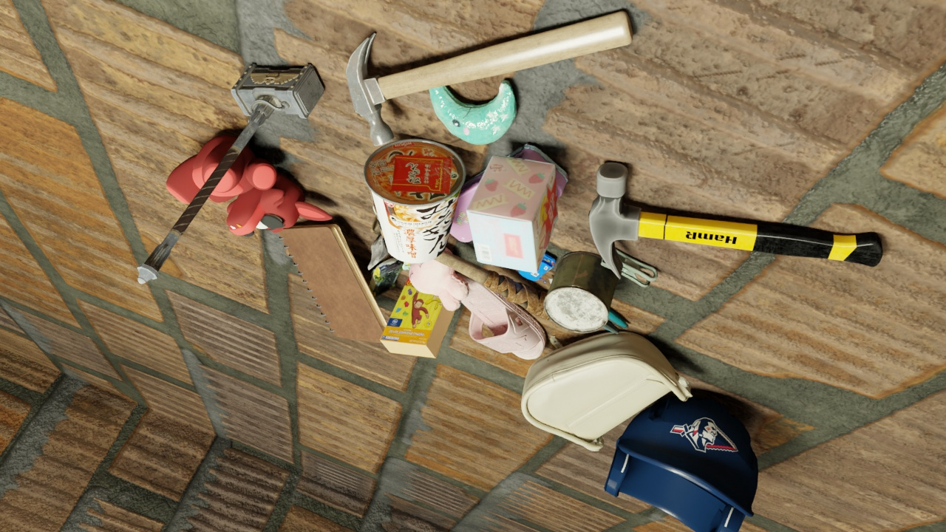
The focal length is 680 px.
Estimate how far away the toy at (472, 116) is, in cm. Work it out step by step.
Edges: (432, 108), (516, 108)
True span across the line of sight ≈ 9.5 cm
Span in pixels = 516 - 432 = 84 px
Distance = focal length * true span / span in pixels = 680 * 9.5 / 84 = 76.9 cm
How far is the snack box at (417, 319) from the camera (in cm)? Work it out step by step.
Edges: (431, 294), (404, 355)
True span across the line of sight ≈ 11.0 cm
Span in pixels = sqrt((431 - 404)^2 + (355 - 294)^2) = 67 px
Distance = focal length * true span / span in pixels = 680 * 11.0 / 67 = 111.6 cm
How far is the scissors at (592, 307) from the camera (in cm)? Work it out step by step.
Edges: (544, 298), (627, 328)
True span across the line of sight ≈ 13.3 cm
Span in pixels = sqrt((627 - 544)^2 + (328 - 298)^2) = 88 px
Distance = focal length * true span / span in pixels = 680 * 13.3 / 88 = 102.8 cm
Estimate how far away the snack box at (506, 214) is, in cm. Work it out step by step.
Edges: (510, 157), (511, 269)
True span across the line of sight ≈ 13.1 cm
Span in pixels = sqrt((511 - 510)^2 + (269 - 157)^2) = 112 px
Distance = focal length * true span / span in pixels = 680 * 13.1 / 112 = 79.5 cm
